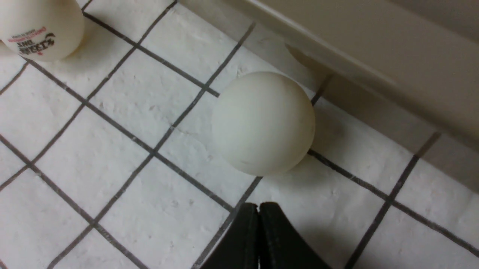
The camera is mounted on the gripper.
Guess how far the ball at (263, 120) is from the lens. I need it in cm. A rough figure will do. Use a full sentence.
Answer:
Measured from the camera, the ball at (263, 120) is 12 centimeters away.
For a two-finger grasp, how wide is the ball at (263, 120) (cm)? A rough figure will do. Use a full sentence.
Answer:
Edge to edge, the ball at (263, 120) spans 4 centimeters.
